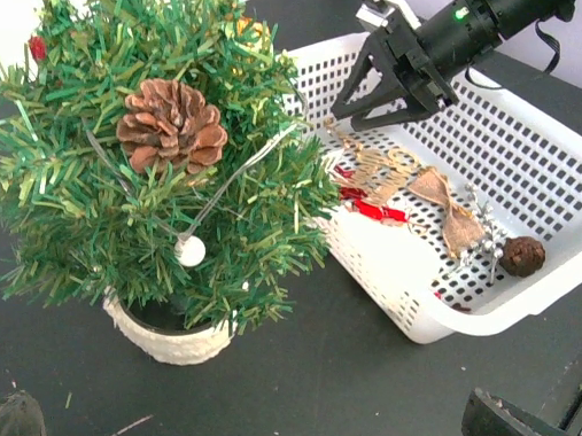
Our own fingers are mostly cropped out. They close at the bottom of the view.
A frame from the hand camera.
**What's the spacing between the jaw tips and the pine cone?**
Approximately 12.1 centimeters

**how far left or right do the fingers have to go to be in line with the brown ball**
Right: 24.1 centimeters

**What's the approach distance from the fingertips to the brown ball?**
Approximately 30.4 centimeters

